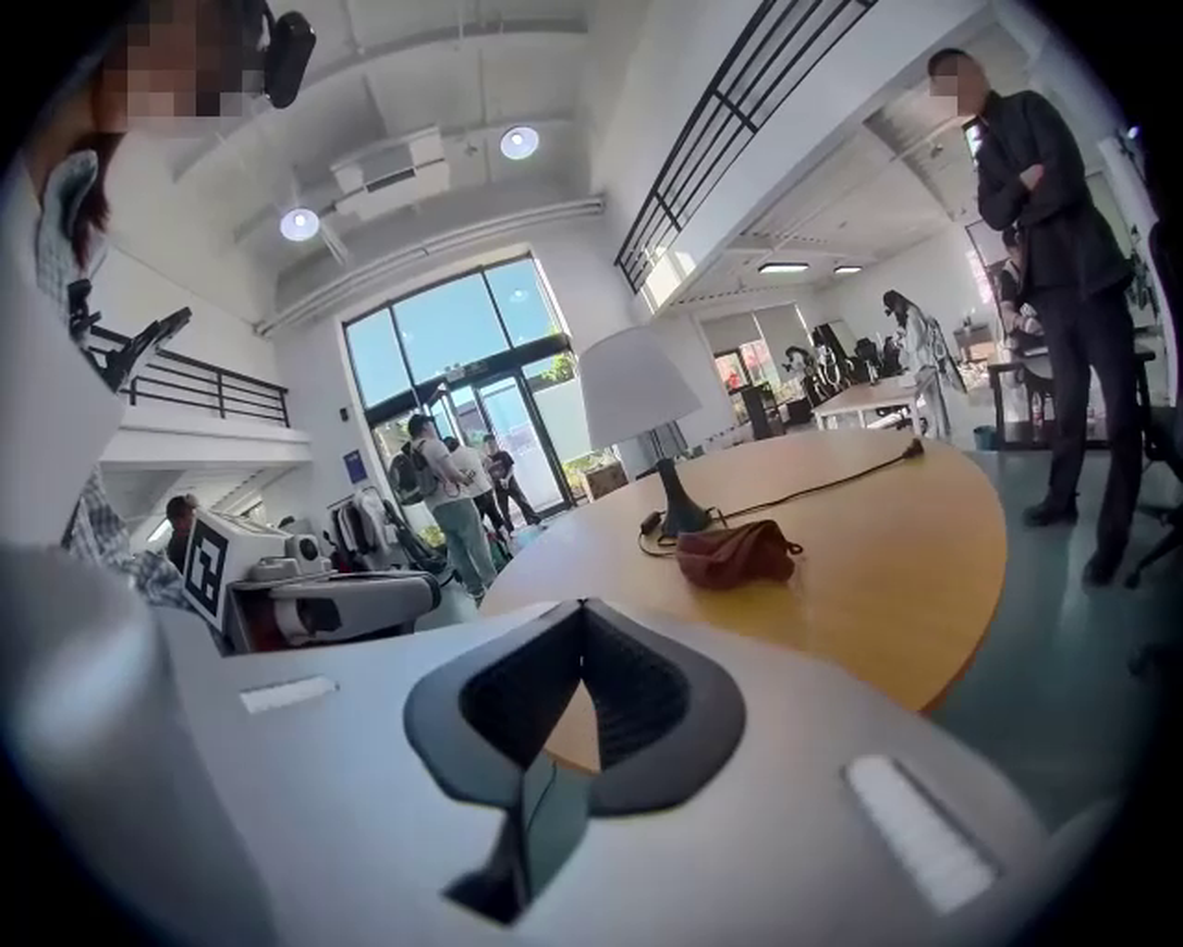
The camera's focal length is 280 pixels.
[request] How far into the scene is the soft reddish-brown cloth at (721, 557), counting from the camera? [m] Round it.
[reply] 0.28 m
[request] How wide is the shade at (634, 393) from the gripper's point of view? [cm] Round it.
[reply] 15 cm
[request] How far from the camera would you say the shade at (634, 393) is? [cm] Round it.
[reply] 39 cm
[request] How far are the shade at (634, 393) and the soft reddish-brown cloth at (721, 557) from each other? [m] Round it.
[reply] 0.25 m
